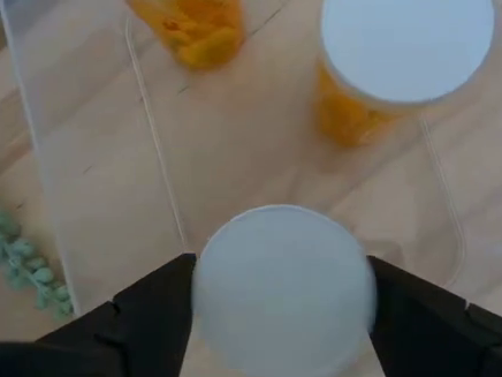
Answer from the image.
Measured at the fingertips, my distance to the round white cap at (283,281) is 2 centimetres.
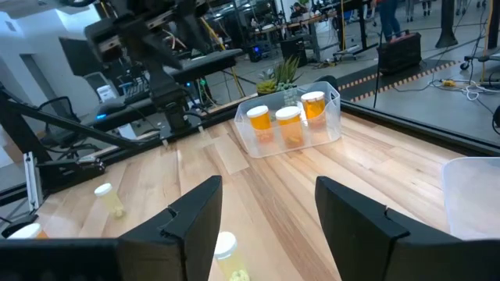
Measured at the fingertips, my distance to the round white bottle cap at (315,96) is 43 centimetres.
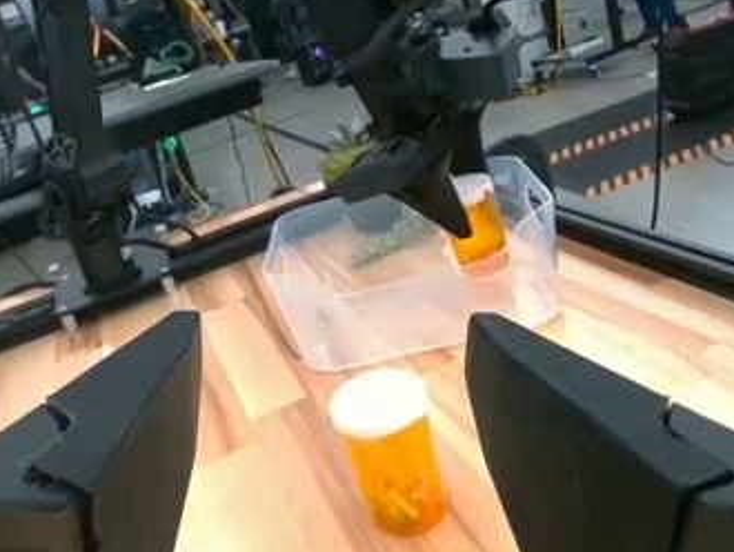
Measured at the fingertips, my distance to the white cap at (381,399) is 25 centimetres.
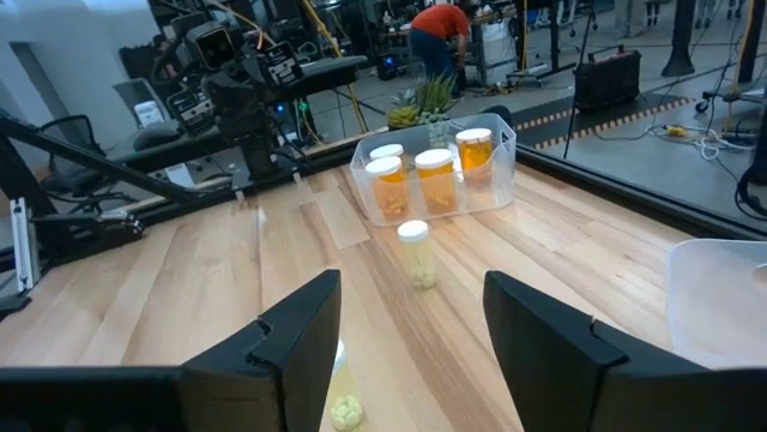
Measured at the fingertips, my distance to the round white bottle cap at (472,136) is 44 centimetres.
